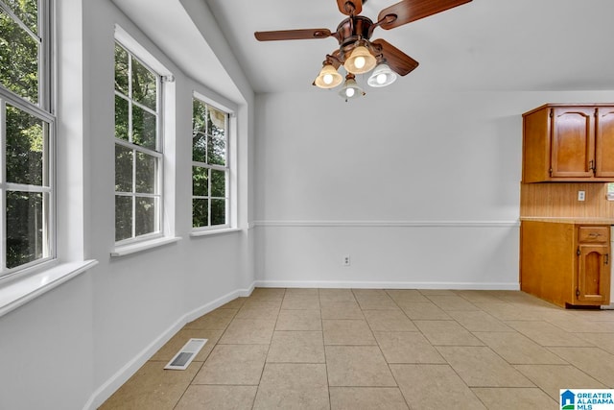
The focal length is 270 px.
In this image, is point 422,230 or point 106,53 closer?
point 106,53

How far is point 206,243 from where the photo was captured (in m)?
2.62

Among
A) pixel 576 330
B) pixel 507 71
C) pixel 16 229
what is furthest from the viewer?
pixel 507 71

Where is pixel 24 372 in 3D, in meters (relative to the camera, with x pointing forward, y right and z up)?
(0.97, -1.03, -0.61)

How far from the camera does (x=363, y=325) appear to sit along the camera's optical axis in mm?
2389

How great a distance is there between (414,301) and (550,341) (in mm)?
1135

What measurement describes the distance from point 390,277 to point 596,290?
6.53 ft

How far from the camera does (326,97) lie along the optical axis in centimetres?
337

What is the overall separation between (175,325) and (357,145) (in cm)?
273

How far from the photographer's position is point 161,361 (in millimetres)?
1838

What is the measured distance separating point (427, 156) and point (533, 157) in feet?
3.90

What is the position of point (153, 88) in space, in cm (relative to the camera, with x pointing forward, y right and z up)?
(212, -122, 93)

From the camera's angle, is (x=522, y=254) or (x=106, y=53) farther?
(x=522, y=254)

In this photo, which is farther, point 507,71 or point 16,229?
point 507,71

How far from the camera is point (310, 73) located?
2904mm

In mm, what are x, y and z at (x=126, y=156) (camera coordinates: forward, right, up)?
(1803, -1224, 331)

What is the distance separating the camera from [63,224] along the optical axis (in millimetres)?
1321

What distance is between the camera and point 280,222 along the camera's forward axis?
135 inches

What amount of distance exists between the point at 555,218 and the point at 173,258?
4.21m

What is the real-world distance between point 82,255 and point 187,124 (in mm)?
1460

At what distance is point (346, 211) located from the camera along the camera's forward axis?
134 inches

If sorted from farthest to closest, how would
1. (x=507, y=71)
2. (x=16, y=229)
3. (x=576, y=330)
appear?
1. (x=507, y=71)
2. (x=576, y=330)
3. (x=16, y=229)

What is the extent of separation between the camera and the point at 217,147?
9.58ft
